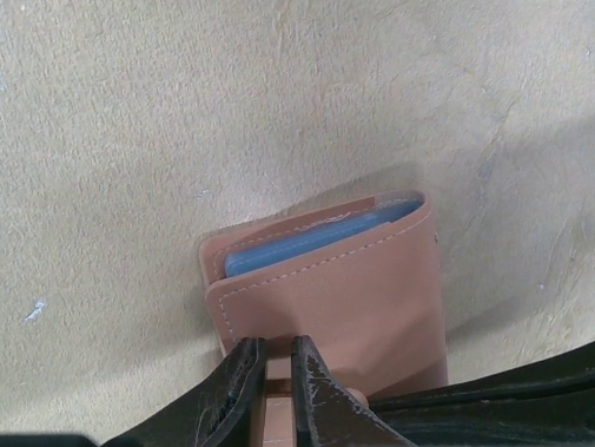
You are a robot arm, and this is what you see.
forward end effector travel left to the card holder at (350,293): 0.7 inches
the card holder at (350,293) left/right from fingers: right 0.9 inches
